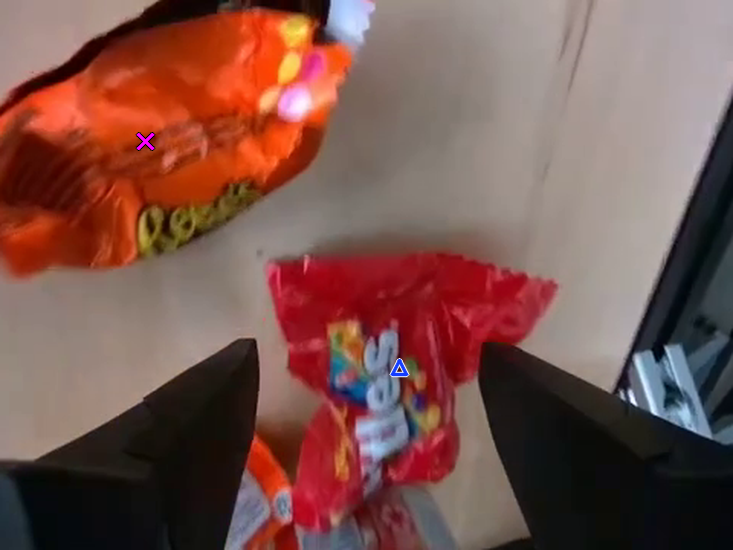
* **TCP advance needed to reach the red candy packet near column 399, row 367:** 0.8 cm
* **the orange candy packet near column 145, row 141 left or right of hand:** Left
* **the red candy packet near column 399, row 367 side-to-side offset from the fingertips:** 0.7 cm right
